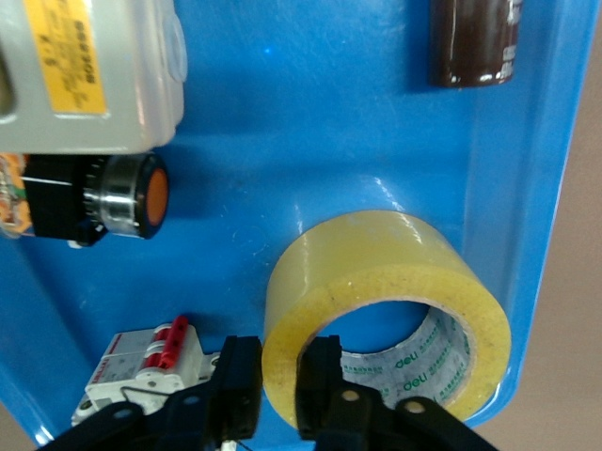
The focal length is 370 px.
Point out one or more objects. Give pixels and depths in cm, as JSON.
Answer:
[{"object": "tape", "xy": [376, 254], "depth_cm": 13.5}, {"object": "blue tray", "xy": [282, 93], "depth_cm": 14.8}, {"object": "red lever", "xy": [173, 344], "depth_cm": 18.3}]

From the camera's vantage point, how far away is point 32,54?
0.091 metres

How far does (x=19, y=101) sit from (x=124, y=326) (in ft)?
0.446

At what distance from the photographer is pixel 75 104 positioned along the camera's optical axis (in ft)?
0.322

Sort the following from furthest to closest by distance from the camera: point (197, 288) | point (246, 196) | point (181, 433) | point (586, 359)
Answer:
point (586, 359)
point (197, 288)
point (246, 196)
point (181, 433)

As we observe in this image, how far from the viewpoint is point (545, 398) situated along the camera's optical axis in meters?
0.256

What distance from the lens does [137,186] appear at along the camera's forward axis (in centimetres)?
13.3

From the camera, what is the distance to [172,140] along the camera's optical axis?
0.154 metres

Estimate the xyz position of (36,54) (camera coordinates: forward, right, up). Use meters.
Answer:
(0.091, -0.068, 0.044)

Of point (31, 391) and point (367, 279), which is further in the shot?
point (31, 391)

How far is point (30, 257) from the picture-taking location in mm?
172

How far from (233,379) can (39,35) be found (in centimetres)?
10.9

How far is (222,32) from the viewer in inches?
5.35

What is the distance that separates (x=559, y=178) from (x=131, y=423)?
168 millimetres

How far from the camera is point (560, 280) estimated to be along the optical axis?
0.675ft

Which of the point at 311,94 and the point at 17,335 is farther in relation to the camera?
the point at 17,335

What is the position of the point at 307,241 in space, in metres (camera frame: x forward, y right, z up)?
(0.167, 0.001, -0.006)

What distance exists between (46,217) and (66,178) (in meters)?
0.019
